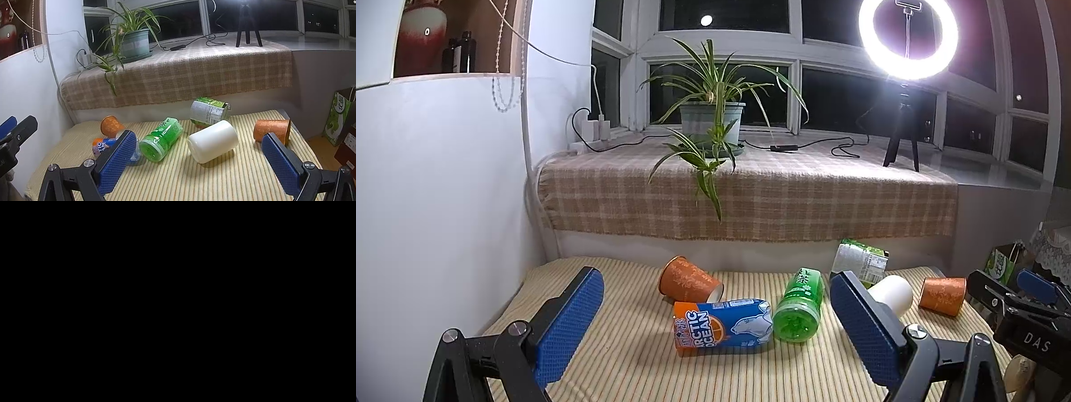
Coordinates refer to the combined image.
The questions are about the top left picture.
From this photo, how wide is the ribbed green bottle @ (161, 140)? It measures about 6.0 cm.
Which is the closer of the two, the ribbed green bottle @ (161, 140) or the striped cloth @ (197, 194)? The striped cloth, by the look of it.
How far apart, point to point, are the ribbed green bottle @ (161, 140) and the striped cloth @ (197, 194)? That's roughly 14.7 cm.
